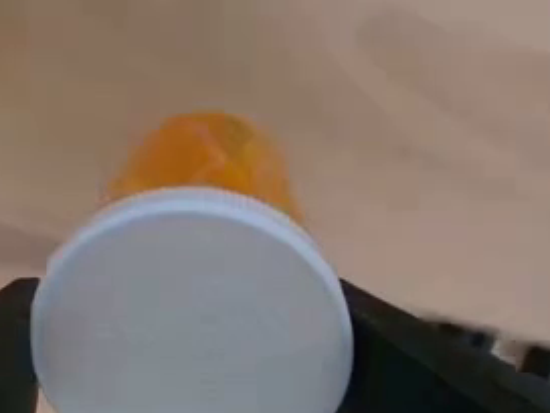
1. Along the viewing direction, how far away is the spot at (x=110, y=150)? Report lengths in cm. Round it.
Around 18 centimeters.
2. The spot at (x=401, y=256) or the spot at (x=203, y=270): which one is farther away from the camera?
the spot at (x=401, y=256)
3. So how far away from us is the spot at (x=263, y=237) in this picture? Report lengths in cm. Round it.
Estimated at 9 centimeters.
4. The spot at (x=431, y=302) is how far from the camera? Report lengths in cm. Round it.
The spot at (x=431, y=302) sits about 21 centimeters away.
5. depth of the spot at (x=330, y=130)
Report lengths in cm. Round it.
I'd say 19 centimeters.
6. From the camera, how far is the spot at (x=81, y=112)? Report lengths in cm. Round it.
The depth is 17 centimeters.
